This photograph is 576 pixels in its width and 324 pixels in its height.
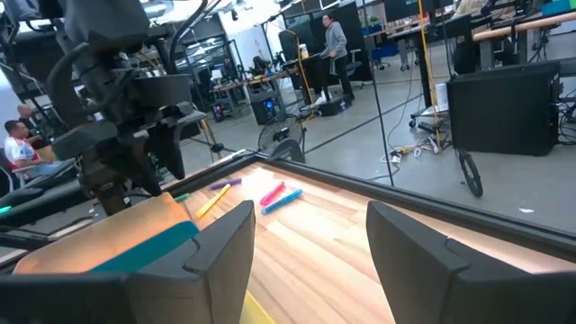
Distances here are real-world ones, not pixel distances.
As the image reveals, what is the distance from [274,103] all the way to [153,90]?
461.2 centimetres

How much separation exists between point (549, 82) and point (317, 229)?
200.2 cm

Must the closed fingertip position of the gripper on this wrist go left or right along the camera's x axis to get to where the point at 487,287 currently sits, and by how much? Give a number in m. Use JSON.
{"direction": "right", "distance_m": 0.026}

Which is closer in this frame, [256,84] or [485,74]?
[485,74]

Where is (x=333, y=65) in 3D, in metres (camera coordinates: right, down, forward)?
(0.706, -1.441, 4.252)

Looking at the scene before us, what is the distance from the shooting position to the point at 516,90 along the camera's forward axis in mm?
1784

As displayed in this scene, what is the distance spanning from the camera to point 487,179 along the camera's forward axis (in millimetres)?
1735

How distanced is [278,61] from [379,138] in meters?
2.491

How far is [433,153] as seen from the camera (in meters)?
2.261

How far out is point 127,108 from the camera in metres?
0.324

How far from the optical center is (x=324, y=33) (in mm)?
4252

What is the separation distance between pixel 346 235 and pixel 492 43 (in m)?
2.495

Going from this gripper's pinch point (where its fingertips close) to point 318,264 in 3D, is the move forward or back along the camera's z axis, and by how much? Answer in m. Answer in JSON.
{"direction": "forward", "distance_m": 0.258}

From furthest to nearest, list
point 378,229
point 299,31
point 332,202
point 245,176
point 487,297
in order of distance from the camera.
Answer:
point 299,31
point 245,176
point 332,202
point 378,229
point 487,297

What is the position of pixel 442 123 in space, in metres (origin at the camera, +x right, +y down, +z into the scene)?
(1.415, -0.360, 2.603)

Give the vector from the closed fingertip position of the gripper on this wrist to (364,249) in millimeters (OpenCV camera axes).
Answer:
(89, 90, 257)

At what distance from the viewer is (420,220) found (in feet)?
1.275

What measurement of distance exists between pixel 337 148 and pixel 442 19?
1.492m

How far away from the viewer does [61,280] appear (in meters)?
0.035

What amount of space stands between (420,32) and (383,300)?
9.207 ft

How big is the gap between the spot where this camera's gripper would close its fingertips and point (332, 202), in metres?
0.399

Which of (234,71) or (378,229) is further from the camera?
(234,71)

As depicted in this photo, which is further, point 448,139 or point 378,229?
point 448,139

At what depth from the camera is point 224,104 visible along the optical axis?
545.3 centimetres

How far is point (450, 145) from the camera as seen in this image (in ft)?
7.569

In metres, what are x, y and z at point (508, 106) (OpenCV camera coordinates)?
(1.429, -0.364, 1.837)

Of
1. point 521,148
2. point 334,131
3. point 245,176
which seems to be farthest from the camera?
point 334,131
